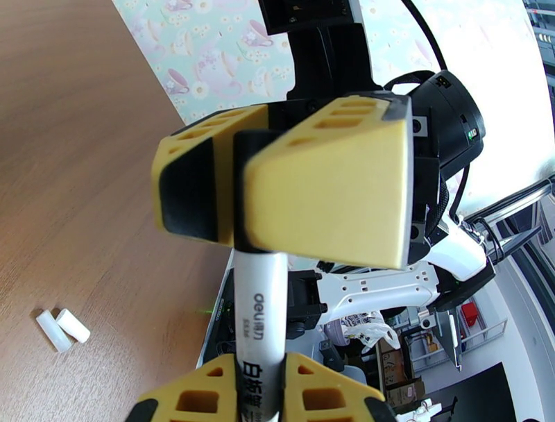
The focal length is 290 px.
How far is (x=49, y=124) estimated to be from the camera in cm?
23.8

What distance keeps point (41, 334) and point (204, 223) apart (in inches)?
8.27

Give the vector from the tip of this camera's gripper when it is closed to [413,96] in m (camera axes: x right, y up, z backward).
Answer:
(0.098, 0.131, -0.073)

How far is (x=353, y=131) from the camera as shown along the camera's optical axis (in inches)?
2.18

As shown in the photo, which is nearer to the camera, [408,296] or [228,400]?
[228,400]

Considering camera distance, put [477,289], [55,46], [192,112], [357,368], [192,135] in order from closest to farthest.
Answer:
[192,135] < [55,46] < [477,289] < [192,112] < [357,368]

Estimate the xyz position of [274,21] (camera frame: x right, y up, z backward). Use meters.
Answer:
(0.005, 0.087, -0.106)

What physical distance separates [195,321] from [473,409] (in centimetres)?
323.7

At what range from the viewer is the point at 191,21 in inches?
19.08

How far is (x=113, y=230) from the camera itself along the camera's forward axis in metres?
0.294

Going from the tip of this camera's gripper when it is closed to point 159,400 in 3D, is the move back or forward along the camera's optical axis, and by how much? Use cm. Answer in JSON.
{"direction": "back", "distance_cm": 2.9}

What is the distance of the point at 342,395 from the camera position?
6.4 cm

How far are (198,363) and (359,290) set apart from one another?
0.238 meters

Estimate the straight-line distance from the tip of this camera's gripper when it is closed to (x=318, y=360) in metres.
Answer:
0.748

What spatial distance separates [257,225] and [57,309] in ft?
0.787

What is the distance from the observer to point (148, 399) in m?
0.061

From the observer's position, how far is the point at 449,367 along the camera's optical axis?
255.7 centimetres

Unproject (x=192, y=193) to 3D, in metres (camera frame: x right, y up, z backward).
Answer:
(-0.019, 0.007, -0.076)

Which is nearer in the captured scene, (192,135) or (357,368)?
(192,135)

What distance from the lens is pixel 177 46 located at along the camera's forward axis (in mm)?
513

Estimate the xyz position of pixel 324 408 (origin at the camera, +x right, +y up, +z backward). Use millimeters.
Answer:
(17, -53, -69)

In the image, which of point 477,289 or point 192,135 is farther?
point 477,289

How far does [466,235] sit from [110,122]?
0.494 meters

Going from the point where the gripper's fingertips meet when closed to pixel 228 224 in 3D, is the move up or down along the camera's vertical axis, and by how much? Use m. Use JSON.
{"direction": "up", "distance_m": 0.047}

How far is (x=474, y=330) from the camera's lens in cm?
269.4

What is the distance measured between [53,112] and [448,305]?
598 mm

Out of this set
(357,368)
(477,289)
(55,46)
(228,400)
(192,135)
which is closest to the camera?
(228,400)
